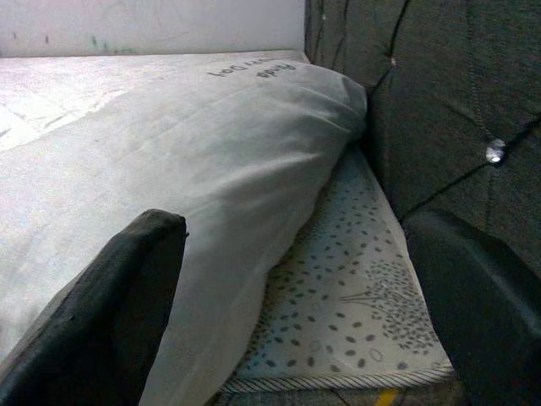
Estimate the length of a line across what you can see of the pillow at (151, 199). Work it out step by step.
Physical size ≈ 22.6 cm
Endpoints: (38, 139), (273, 265)
Apparent size = √((273 - 38)² + (265 - 139)²) = 267 px
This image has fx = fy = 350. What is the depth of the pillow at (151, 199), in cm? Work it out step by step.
Distance from the camera = focal length · physical size / apparent size = 350 · 22.6 / 267 = 29.6 cm
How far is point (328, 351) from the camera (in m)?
0.274
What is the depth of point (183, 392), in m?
0.186
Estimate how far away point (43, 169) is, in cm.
25.9
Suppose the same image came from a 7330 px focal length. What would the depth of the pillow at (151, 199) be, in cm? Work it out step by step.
Distance from the camera = focal length · physical size / apparent size = 7330 · 22.6 / 267 = 620.4 cm
